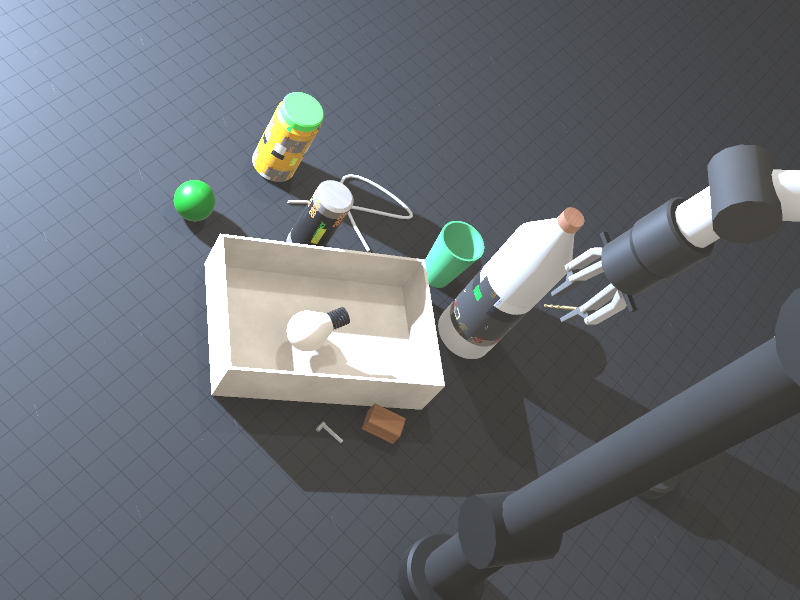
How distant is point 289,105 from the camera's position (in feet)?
5.309

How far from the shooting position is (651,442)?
107.3 centimetres

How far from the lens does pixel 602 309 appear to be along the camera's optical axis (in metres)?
1.333

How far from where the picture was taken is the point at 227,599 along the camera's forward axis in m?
1.372

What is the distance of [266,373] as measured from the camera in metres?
1.464

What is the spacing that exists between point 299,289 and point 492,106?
1.856ft

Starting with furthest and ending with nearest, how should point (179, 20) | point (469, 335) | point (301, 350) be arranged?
point (179, 20), point (469, 335), point (301, 350)

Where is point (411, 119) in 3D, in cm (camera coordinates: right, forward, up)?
(1.9, 190.0, 29.4)

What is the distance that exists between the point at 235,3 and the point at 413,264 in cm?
55.1

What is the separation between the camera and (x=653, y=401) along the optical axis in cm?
180.7

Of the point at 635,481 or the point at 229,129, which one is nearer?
the point at 635,481

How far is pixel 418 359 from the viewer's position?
1.637 metres

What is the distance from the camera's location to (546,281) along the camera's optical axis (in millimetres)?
1528

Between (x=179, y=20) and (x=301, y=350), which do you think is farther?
(x=179, y=20)

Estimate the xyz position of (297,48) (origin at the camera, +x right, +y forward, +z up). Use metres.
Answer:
(-0.165, 1.875, 0.404)

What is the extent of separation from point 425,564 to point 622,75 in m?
1.115

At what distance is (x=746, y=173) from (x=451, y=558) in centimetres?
56.9
